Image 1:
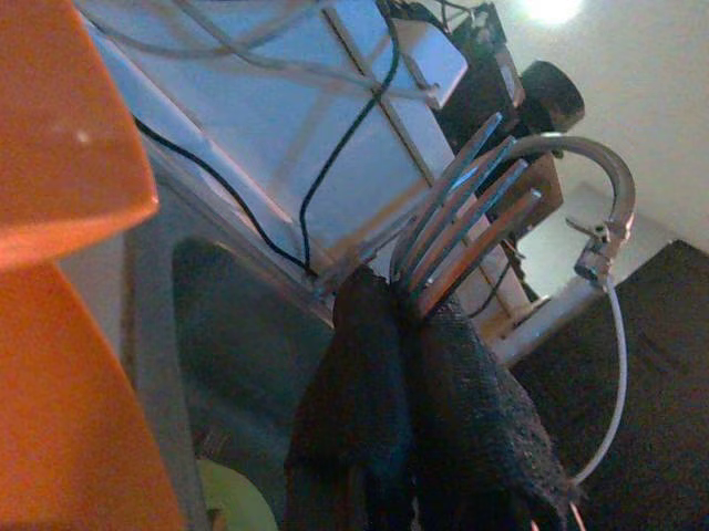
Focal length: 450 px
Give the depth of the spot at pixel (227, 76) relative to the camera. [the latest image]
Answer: around 40.8 cm
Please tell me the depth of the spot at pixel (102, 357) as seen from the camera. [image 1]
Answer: around 15.9 cm
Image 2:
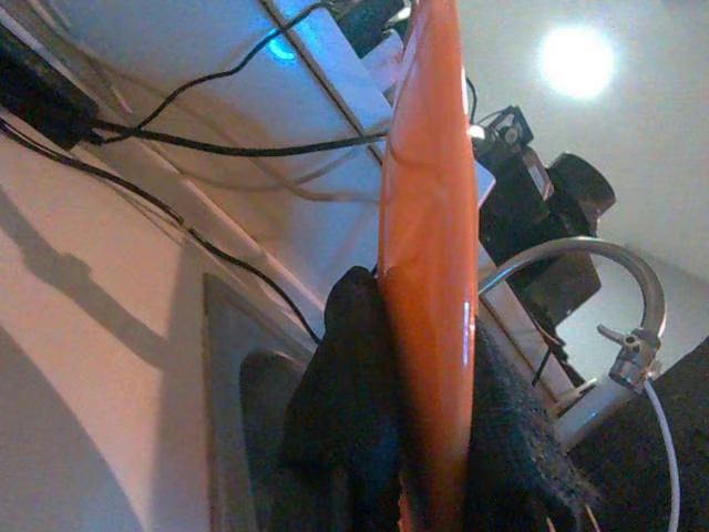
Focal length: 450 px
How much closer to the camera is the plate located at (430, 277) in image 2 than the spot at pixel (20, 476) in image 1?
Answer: 5.4 cm
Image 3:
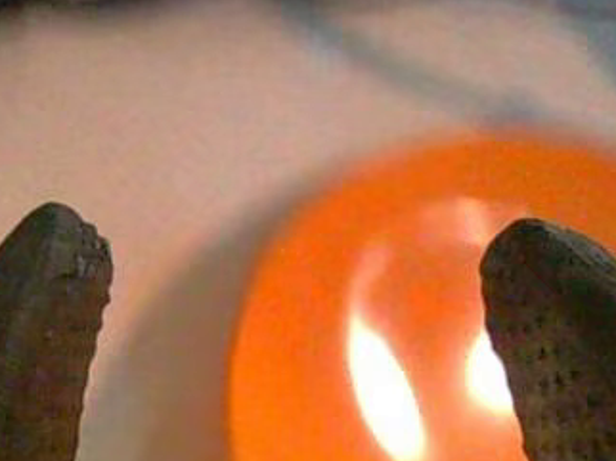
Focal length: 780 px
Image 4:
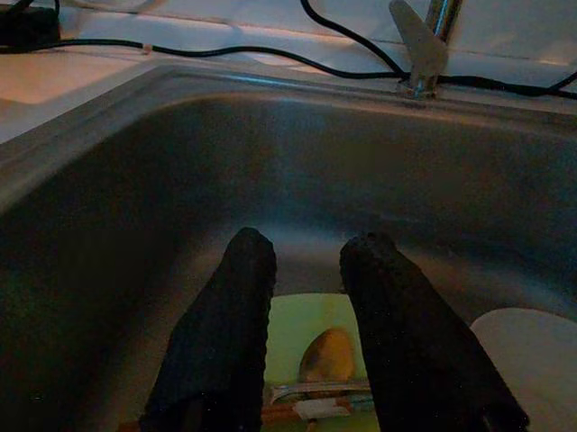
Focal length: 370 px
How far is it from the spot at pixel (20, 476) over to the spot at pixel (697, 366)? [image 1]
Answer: around 69.8 cm
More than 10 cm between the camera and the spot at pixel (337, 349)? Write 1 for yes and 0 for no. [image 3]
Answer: 1
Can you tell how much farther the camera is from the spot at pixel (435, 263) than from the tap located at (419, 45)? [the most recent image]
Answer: around 7.2 cm
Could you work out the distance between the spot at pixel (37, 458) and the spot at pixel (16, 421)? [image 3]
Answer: around 0.8 cm
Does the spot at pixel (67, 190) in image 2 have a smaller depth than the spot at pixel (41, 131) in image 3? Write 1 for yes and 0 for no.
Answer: 0
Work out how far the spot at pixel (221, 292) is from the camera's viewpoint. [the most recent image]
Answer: around 7.2 cm
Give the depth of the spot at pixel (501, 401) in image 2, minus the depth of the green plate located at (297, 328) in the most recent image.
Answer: -25.0 cm
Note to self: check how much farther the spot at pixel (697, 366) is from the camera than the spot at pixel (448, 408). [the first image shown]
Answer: around 50.7 cm
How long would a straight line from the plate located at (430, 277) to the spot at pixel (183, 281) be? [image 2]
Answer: around 33.5 cm
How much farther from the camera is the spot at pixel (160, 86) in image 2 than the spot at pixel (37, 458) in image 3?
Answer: 30.9 cm
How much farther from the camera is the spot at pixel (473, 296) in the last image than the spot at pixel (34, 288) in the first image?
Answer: 20.5 cm
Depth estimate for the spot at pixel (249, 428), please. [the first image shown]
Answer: around 53.1 cm
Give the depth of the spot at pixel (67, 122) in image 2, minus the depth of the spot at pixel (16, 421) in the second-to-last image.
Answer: 27.3 cm
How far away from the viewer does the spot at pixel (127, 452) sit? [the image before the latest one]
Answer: around 16.1 cm
